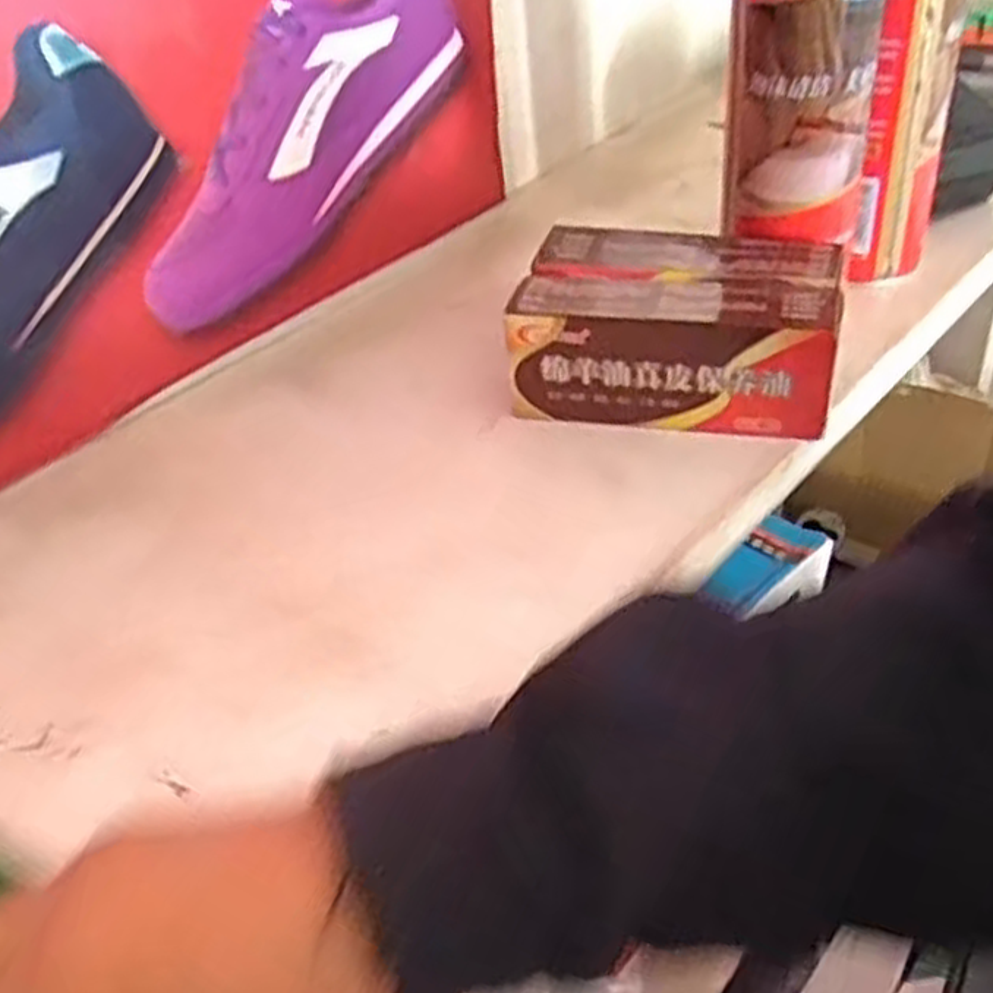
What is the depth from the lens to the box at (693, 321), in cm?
50.7
